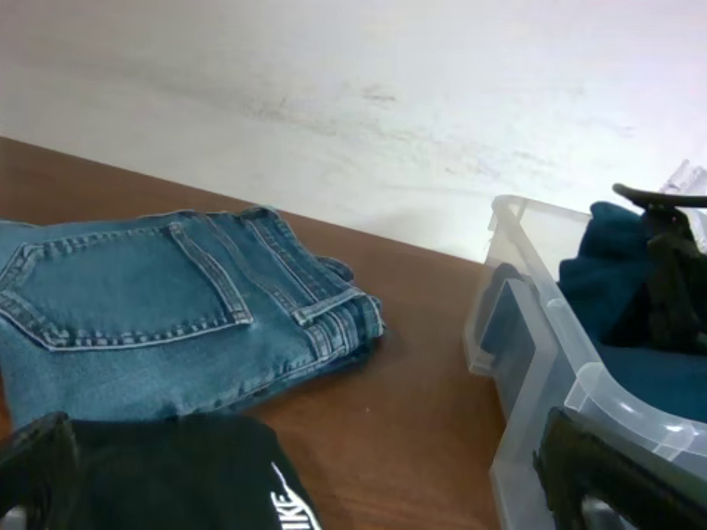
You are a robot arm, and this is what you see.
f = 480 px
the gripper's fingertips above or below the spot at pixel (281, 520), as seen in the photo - Above.
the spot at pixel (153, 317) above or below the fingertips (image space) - Above.
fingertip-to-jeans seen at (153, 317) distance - 23.8 cm.
